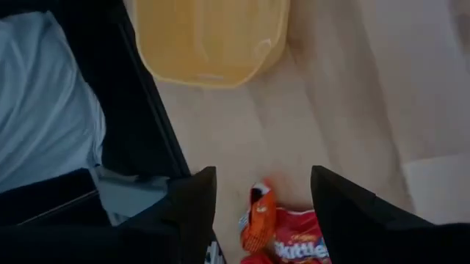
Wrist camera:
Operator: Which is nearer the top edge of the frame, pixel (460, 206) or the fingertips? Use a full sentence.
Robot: The fingertips are nearer the top of the frame than pixel (460, 206).
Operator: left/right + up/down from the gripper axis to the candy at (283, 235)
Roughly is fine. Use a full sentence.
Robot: Getting the TCP in line with the candy at (283, 235) takes 1 inch right and 4 inches down.
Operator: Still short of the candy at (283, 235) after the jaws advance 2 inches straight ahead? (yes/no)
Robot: Yes.
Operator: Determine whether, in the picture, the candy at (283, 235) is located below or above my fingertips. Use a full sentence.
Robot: In the picture, the candy at (283, 235) is below the fingertips.
